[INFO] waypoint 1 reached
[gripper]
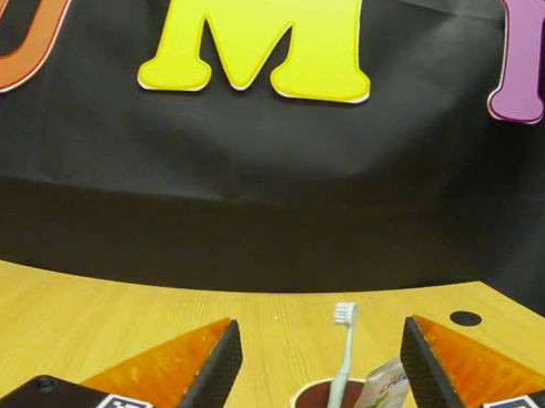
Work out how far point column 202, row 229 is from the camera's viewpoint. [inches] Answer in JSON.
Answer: {"value_in": 19.4}
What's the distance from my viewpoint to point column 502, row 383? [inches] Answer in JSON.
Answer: {"value_in": 3.0}
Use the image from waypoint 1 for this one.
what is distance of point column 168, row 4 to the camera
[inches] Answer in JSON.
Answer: {"value_in": 17.2}
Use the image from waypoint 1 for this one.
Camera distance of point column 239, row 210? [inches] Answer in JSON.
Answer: {"value_in": 19.3}
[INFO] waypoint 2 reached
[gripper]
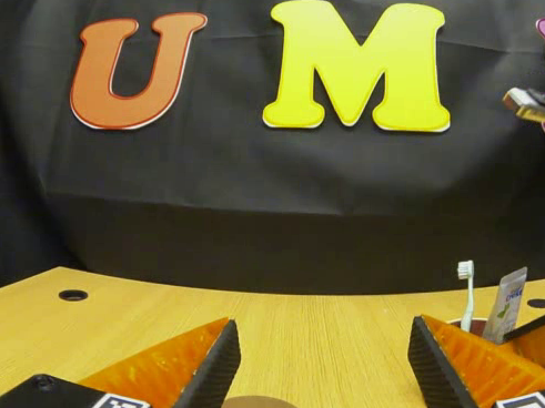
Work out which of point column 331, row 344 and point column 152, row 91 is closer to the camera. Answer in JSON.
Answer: {"value": "point column 331, row 344"}
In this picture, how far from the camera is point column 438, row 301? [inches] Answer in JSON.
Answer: {"value_in": 20.9}
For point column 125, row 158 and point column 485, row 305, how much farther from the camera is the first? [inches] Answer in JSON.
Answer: {"value_in": 4.4}
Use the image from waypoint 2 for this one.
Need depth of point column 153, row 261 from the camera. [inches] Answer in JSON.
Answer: {"value_in": 24.1}
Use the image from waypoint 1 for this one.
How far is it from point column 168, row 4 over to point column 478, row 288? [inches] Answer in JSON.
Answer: {"value_in": 28.9}
